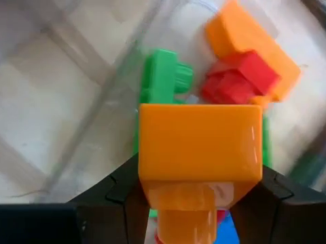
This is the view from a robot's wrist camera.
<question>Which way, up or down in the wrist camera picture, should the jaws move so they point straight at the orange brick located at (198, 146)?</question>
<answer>Up.</answer>
